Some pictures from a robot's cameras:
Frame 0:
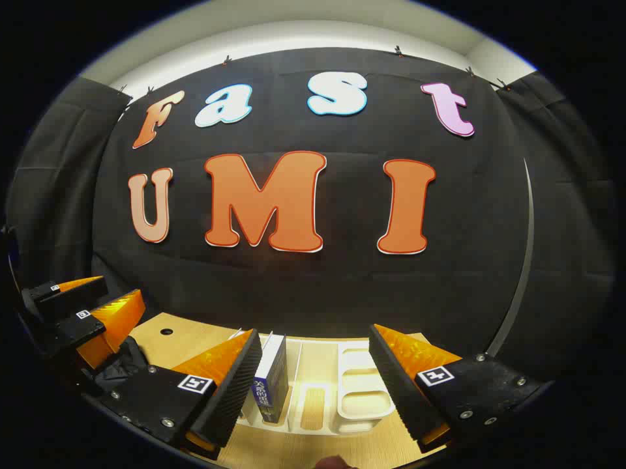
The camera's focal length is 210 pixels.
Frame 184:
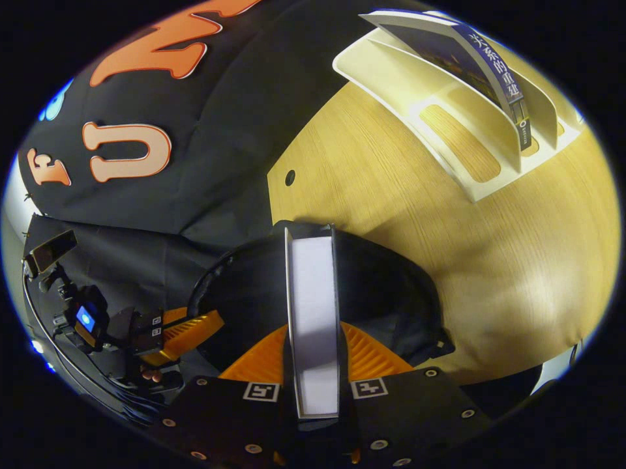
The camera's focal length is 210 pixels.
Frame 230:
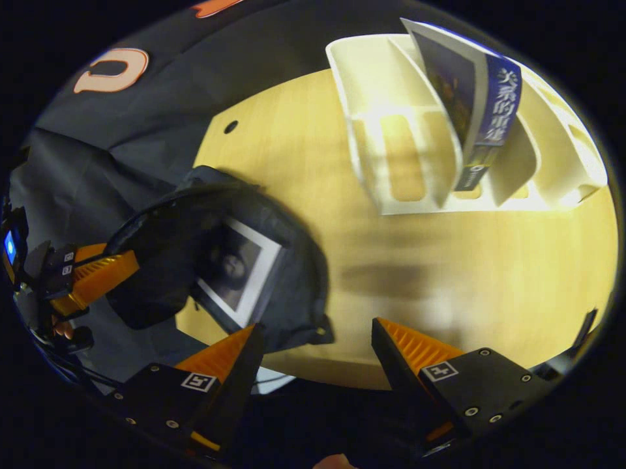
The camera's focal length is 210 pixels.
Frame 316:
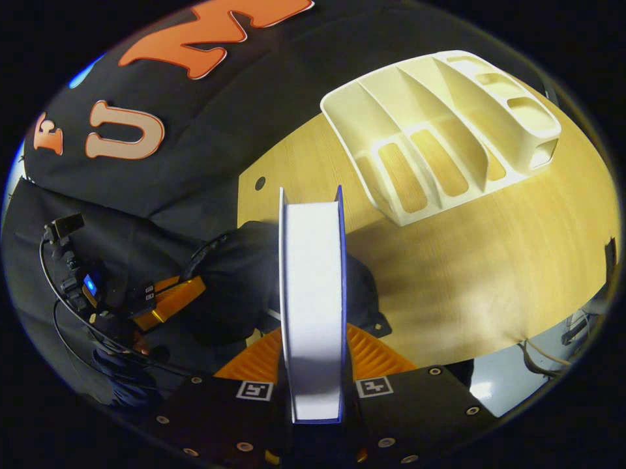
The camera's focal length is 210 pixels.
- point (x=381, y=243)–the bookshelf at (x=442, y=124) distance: 31.2 cm
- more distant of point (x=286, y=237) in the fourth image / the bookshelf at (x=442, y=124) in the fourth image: the bookshelf at (x=442, y=124) in the fourth image
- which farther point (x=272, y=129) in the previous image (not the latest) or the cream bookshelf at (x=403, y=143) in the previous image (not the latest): point (x=272, y=129) in the previous image (not the latest)
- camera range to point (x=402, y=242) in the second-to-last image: 25.0 cm
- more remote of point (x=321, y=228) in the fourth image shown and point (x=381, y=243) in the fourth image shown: point (x=381, y=243) in the fourth image shown
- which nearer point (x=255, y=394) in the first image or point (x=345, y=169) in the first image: point (x=255, y=394) in the first image
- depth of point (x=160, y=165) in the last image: 56.6 cm
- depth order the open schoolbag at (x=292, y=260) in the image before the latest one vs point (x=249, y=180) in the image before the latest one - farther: point (x=249, y=180) in the image before the latest one
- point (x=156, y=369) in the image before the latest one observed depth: 5.6 cm
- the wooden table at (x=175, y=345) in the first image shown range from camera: 50.1 cm
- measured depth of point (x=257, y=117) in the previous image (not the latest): 45.7 cm
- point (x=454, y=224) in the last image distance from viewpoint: 28.1 cm
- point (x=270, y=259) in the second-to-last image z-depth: 29.0 cm
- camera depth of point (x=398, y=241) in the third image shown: 25.3 cm
